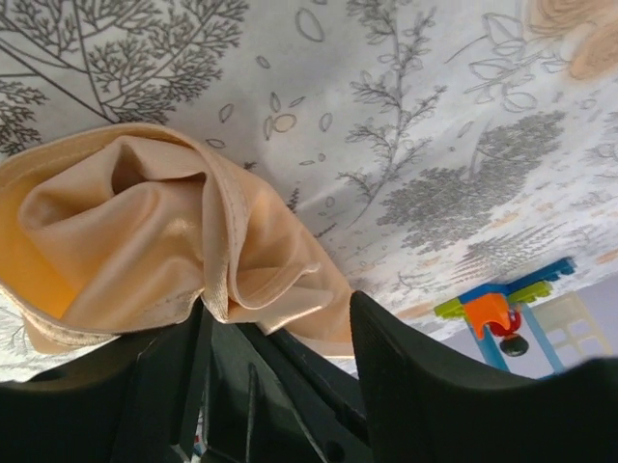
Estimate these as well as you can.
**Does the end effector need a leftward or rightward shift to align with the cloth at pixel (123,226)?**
Left.

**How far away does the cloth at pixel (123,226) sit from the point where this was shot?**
11.1 centimeters.

